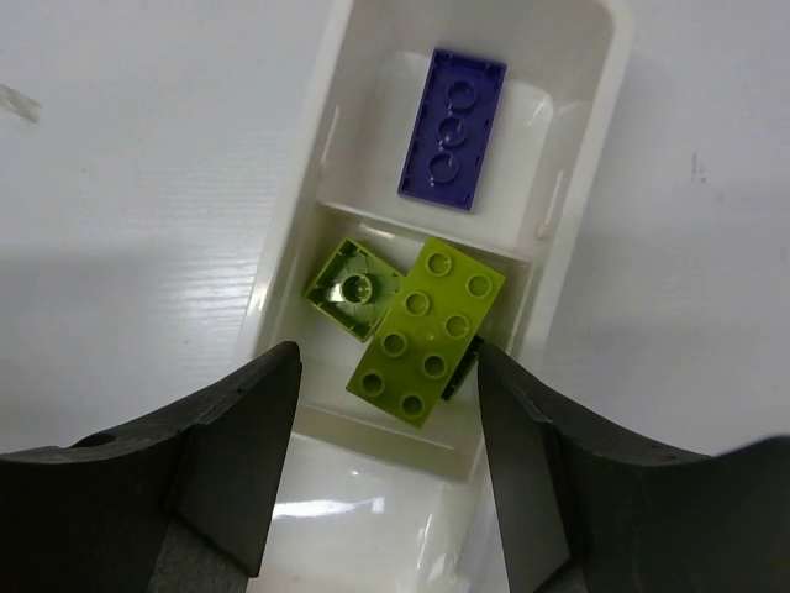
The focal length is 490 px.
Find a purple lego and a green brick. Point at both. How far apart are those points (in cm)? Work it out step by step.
Purple lego: at (462, 92), depth ≈ 20.5 cm
Green brick: at (412, 357), depth ≈ 17.1 cm
Offset in the image plane ≈ 11.0 cm
Depth offset = 20.5 - 17.1 = 3.4 cm
Straight-line distance = √(offset in the image plane² + depth offset²) = √(11.0² + 3.4²) = 11.5 cm
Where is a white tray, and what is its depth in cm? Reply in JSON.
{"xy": [374, 513], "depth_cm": 21.9}
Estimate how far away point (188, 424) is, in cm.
8.3
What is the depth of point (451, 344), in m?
0.171
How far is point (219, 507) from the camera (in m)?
0.087
